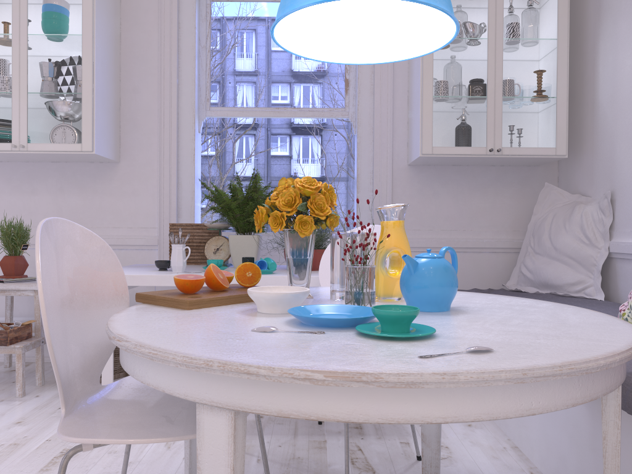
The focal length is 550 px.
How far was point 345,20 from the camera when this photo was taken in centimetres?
189

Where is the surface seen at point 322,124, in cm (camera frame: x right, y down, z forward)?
(8, -139, 675)

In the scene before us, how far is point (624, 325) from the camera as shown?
1118mm

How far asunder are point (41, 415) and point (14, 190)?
1621 millimetres

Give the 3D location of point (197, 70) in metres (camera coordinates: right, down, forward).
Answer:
(-0.76, -1.07, 3.51)

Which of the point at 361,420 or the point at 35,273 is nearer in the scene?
the point at 361,420

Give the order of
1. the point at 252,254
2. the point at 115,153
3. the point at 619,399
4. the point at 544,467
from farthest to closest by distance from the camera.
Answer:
the point at 115,153
the point at 252,254
the point at 544,467
the point at 619,399

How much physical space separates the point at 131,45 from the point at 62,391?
9.30 ft

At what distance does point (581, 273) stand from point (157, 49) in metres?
2.79

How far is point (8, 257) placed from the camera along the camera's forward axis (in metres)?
2.91

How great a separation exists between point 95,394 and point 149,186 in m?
2.32

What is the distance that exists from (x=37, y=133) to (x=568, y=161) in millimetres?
3065

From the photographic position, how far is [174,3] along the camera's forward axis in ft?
11.2

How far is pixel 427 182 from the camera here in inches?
135

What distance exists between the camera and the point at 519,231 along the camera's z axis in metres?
3.43

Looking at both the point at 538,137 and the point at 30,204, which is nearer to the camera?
the point at 538,137

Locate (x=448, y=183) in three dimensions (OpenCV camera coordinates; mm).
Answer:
(828, -334, 3423)

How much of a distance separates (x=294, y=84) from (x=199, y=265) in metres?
1.34

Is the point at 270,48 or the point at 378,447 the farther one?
the point at 270,48

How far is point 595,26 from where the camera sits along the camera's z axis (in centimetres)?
299

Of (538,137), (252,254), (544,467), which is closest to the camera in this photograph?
(544,467)

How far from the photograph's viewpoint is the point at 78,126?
9.89ft

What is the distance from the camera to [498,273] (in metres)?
3.43
